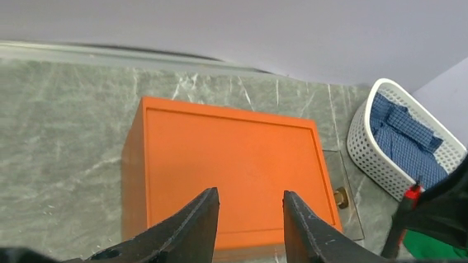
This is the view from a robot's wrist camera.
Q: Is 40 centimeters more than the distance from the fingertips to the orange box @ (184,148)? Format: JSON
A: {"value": true}
